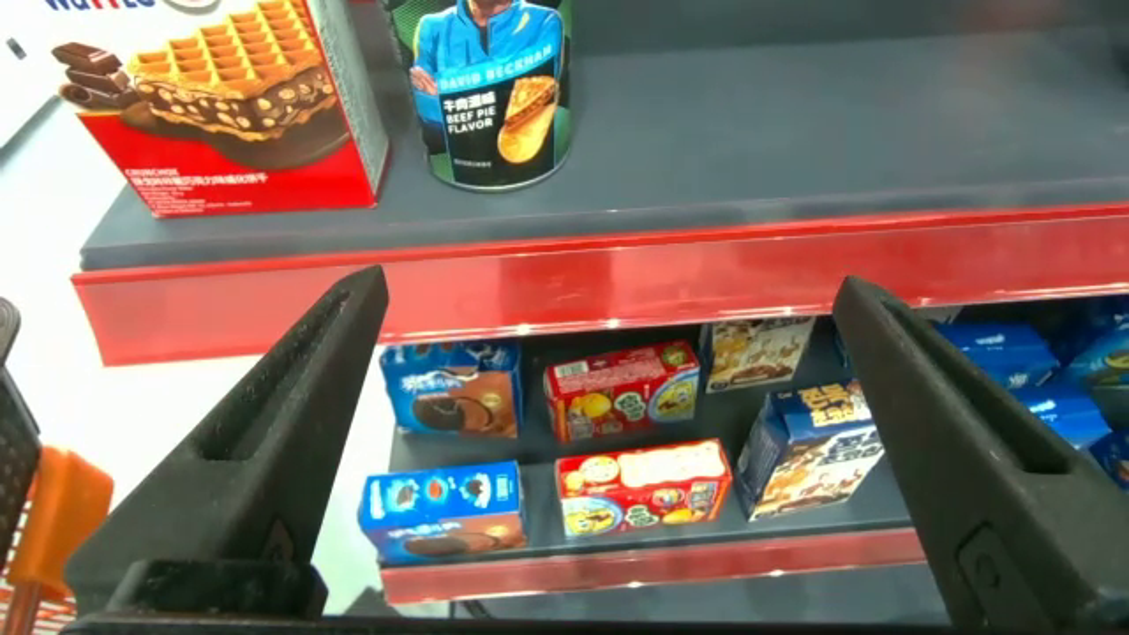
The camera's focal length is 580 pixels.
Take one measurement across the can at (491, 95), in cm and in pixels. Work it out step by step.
Real size ≈ 6.1 cm
Opposite edges: (413, 95), (568, 95)
Size in the image = 568 − 413 = 155 px
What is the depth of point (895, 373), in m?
0.103
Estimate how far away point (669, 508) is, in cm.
52.2
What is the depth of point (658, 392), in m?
0.572
